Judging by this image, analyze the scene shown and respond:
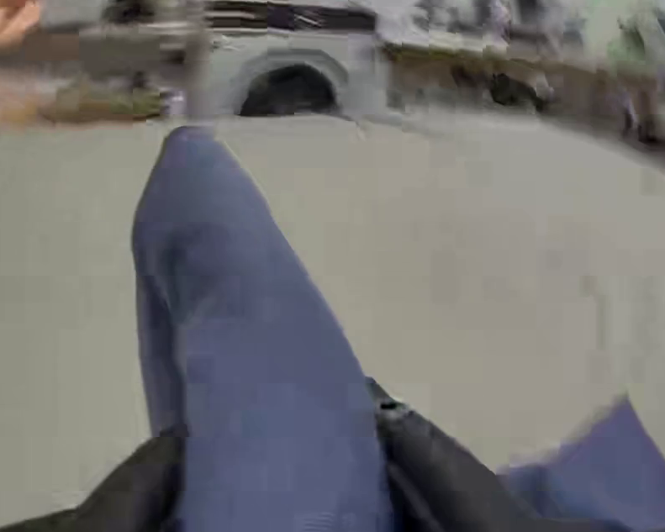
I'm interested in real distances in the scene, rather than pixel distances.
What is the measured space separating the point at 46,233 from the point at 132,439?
321mm

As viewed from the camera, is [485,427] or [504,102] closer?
[485,427]

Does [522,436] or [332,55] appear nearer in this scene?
[522,436]

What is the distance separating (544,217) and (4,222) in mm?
712

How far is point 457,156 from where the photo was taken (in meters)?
0.85

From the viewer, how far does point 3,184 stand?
588 mm

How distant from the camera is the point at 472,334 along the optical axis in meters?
0.41

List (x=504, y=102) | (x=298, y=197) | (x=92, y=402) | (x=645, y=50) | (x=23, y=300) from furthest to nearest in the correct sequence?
(x=504, y=102), (x=645, y=50), (x=298, y=197), (x=23, y=300), (x=92, y=402)

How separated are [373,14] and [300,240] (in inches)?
45.93

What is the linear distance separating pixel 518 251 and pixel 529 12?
14.088 feet

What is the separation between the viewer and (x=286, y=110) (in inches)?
57.97

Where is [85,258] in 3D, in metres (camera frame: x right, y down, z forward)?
(-0.256, 0.000, 0.457)

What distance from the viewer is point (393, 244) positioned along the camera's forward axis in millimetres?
544

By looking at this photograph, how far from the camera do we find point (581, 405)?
332 mm

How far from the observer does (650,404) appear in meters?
0.33

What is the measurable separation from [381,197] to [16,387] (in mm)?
503

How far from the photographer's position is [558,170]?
0.83m

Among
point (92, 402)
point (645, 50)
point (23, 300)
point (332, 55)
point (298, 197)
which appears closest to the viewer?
point (92, 402)

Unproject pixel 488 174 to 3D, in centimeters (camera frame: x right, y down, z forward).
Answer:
(26.5, -14.7, 77.6)

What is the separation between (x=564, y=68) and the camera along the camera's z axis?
1.70 metres

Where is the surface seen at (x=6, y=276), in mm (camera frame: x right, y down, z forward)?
(-319, 24, 403)

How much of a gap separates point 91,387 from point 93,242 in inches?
8.83

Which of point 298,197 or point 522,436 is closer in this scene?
point 522,436
